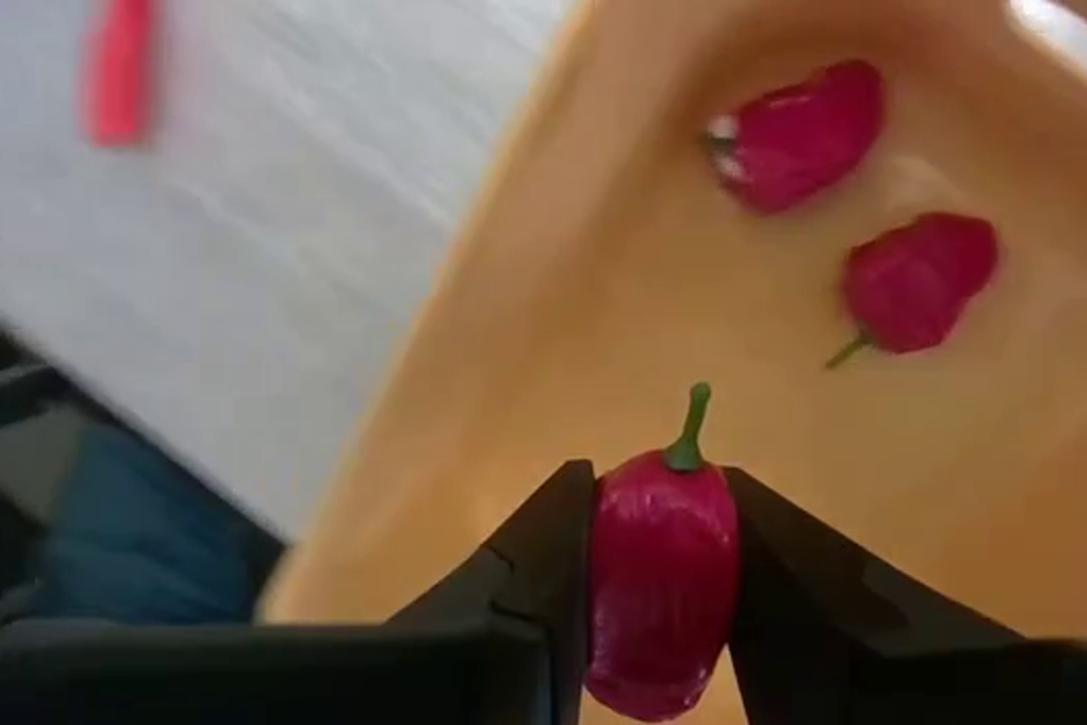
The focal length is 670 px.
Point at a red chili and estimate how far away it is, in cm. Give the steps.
Location: (793, 141)
Endpoints: (723, 177), (882, 100)
Span in pixels = √((882 − 723)² + (177 − 100)²) = 177 px
Actual span ≈ 3.8 cm
Depth = focal length × actual span / span in pixels = 670 × 3.8 / 177 = 14.4 cm
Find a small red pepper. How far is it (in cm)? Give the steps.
Location: (917, 270)
Endpoints: (897, 230), (921, 349)
Span in pixels = √((921 − 897)² + (349 − 230)²) = 121 px
Actual span ≈ 2.9 cm
Depth = focal length × actual span / span in pixels = 670 × 2.9 / 121 = 16.1 cm
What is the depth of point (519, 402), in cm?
20.4
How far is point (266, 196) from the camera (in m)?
0.22
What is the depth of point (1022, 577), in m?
0.15
